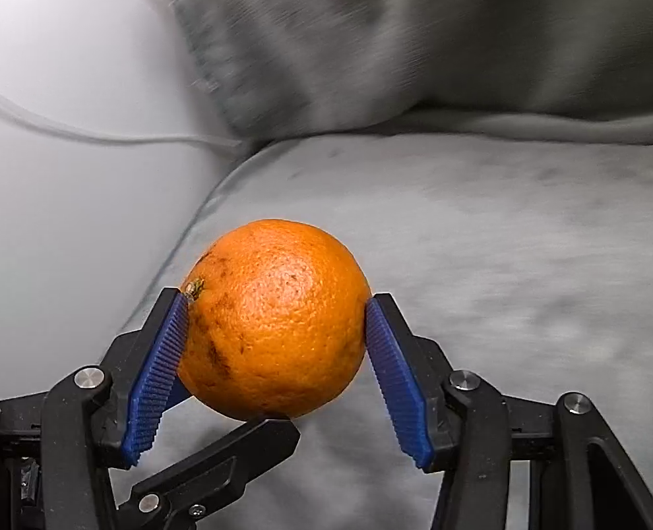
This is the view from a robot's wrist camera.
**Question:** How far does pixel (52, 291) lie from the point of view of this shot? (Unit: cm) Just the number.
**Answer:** 35.0

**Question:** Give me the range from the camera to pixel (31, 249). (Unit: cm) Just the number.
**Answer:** 32.6

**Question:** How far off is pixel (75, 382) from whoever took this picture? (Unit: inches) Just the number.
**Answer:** 2.8

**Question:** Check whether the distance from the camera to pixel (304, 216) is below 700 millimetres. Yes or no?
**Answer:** Yes.

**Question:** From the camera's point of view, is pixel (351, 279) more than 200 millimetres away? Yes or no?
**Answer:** No.

